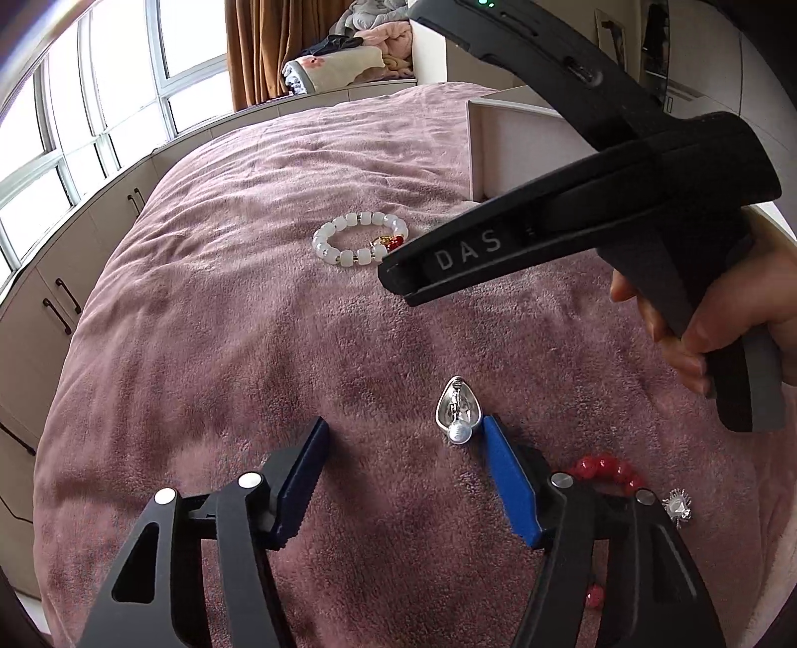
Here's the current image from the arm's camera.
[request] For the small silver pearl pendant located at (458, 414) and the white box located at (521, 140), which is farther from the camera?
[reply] the white box
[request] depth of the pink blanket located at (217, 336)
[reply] approximately 149 millimeters
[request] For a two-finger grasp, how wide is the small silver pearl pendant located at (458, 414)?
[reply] approximately 20 millimeters
